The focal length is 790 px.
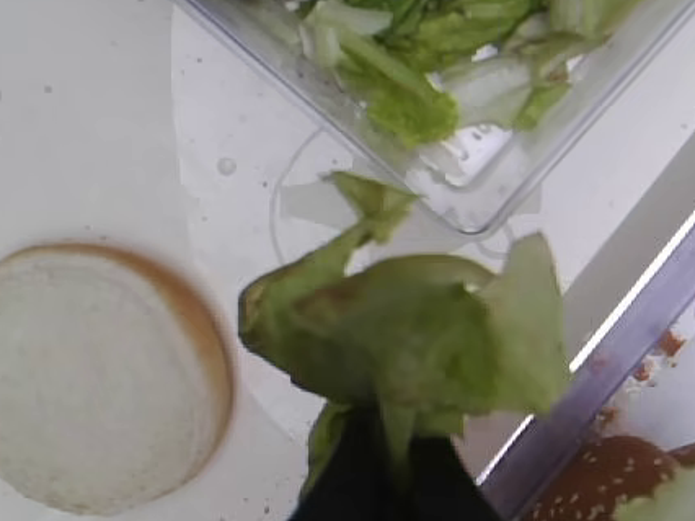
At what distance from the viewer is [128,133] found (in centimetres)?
26.5

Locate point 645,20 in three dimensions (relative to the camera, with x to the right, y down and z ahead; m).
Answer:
(0.093, -0.075, 0.244)

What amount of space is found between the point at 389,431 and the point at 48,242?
0.198 meters

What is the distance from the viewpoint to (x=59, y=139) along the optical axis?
10.54 inches

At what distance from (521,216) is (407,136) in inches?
1.85

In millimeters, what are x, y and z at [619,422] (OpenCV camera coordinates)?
(95, 57, 274)

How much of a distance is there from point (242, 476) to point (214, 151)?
115mm

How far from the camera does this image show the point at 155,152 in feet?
0.872

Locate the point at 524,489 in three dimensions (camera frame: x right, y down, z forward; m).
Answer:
(0.058, 0.075, 0.259)

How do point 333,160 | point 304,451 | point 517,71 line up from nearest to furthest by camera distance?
point 517,71, point 333,160, point 304,451

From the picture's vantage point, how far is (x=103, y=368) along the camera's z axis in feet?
0.879

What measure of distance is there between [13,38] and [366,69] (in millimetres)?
115

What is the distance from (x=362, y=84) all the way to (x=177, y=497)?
0.161 metres

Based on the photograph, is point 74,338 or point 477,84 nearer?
point 477,84

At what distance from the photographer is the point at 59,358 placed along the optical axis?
0.269m

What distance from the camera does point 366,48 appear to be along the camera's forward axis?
23.0 cm

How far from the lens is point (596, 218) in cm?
25.9

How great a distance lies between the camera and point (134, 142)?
266 millimetres

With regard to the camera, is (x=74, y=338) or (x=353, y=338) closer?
(x=353, y=338)

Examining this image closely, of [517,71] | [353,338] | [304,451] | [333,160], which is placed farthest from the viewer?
[304,451]

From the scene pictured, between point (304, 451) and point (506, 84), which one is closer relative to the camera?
point (506, 84)

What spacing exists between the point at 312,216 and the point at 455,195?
48mm

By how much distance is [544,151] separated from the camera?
0.838ft
